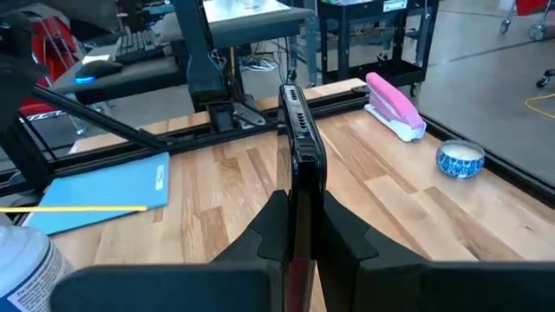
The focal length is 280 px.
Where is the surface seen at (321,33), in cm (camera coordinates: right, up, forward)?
(43.3, 111.8, 257.4)

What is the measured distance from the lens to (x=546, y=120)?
1.997 m

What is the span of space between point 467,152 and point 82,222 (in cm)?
60.6

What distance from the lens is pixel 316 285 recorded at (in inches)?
12.40

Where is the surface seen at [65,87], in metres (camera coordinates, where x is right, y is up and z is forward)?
(-0.623, 0.207, 0.842)

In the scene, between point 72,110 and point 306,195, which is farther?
point 72,110

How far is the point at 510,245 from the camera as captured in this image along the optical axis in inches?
12.88

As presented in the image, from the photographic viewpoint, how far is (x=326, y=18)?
7.991ft

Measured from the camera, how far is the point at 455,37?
3.958m

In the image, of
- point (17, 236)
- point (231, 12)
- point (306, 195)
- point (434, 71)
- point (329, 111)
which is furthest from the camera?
point (434, 71)

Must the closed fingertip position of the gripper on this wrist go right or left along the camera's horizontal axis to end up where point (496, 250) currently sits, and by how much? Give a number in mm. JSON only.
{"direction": "right", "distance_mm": 246}

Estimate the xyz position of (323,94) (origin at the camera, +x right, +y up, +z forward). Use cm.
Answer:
(13.6, 16.9, 77.1)

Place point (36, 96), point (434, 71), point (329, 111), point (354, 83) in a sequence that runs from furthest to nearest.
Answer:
point (434, 71), point (354, 83), point (329, 111), point (36, 96)

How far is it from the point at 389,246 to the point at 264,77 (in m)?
3.528

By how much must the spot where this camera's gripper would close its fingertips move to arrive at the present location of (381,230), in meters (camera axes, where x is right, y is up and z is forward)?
(0.129, -0.078, 0.260)

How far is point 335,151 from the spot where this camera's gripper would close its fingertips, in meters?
0.444

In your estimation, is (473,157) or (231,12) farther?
(231,12)

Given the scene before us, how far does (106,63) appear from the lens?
0.897 meters

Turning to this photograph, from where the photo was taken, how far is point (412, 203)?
0.403 meters

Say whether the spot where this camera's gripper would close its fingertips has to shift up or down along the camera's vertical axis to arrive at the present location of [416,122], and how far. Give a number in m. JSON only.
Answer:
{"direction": "up", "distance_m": 0.080}

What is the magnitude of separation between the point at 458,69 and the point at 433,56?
53.2 cm

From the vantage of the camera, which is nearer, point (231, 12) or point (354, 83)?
point (354, 83)

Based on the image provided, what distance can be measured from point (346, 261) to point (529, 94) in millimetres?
3162

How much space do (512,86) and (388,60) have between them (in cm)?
110.9

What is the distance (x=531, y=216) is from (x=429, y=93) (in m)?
2.597

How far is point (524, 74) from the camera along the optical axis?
271.0 cm

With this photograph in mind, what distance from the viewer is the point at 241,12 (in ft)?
3.374
